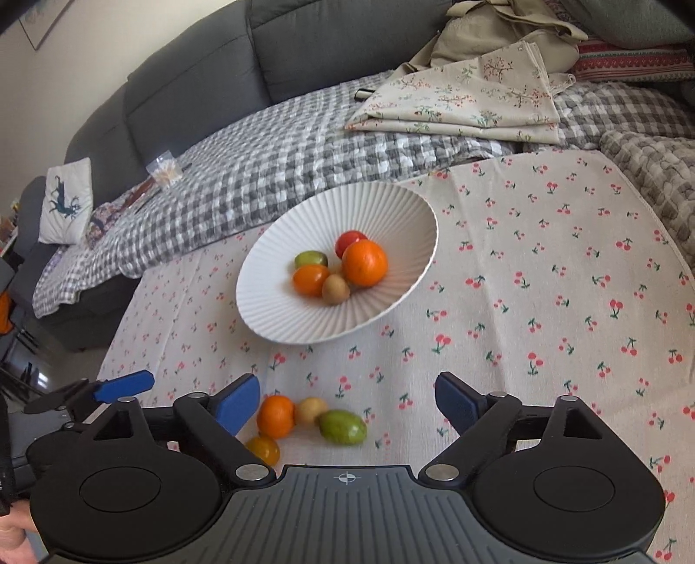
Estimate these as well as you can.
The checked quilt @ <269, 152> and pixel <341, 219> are 23 centimeters apart.
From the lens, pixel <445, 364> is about 24 centimeters away.
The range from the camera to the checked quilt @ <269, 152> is 49 centimeters.
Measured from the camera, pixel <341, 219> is 37 centimeters away.
